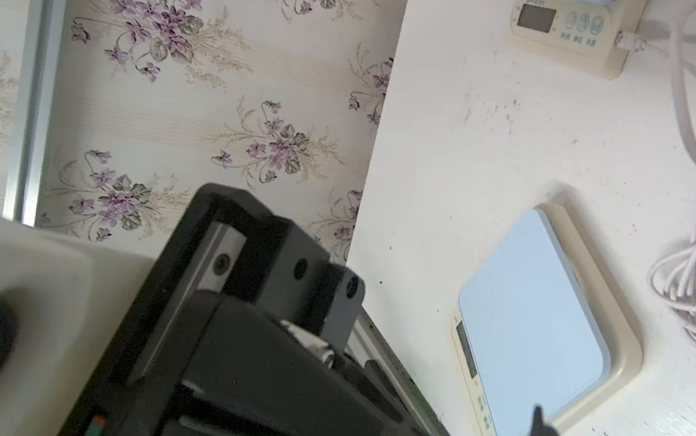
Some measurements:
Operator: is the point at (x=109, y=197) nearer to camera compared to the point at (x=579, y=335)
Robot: no
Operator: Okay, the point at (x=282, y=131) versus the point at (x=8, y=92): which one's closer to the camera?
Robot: point at (x=8, y=92)
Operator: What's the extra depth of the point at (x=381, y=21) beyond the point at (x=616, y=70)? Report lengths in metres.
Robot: 0.421
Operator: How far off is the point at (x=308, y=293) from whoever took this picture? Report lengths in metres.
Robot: 0.178
